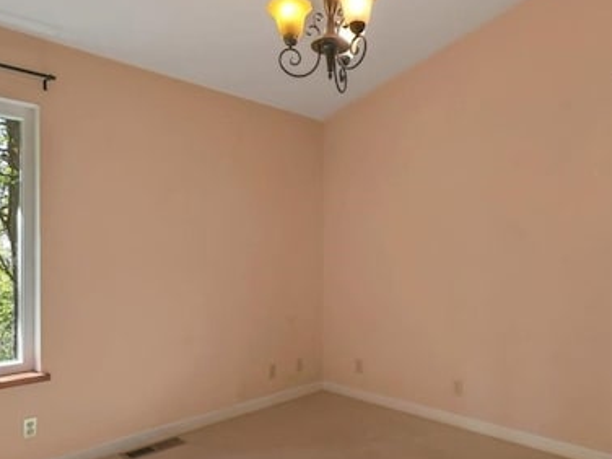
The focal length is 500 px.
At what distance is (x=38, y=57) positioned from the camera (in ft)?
10.2

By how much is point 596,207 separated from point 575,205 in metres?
0.13

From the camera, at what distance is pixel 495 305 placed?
11.8ft

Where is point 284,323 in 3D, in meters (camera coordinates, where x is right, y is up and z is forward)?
(-0.19, -0.84, 4.47)

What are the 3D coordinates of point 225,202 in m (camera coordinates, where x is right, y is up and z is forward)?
(-0.63, 0.21, 4.04)

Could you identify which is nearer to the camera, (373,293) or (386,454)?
(386,454)

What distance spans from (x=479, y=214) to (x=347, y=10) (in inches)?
85.6

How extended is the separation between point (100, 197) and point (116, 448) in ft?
5.44

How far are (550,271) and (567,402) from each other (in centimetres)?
87

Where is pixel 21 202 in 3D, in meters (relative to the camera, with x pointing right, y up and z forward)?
(-1.69, 0.16, 3.09)

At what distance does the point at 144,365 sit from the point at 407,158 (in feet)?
8.42

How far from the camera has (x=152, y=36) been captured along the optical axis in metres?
3.26

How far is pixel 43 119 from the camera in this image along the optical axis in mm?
3117

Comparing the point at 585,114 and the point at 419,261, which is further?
the point at 419,261

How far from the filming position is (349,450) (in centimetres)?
333

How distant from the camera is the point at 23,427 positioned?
2.97 m

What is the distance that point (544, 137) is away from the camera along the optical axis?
3371 mm

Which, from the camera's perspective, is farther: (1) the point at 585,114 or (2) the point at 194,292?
(2) the point at 194,292

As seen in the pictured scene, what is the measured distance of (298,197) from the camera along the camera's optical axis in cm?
461

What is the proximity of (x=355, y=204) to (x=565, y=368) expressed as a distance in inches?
84.3

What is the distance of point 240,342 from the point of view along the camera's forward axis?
413cm
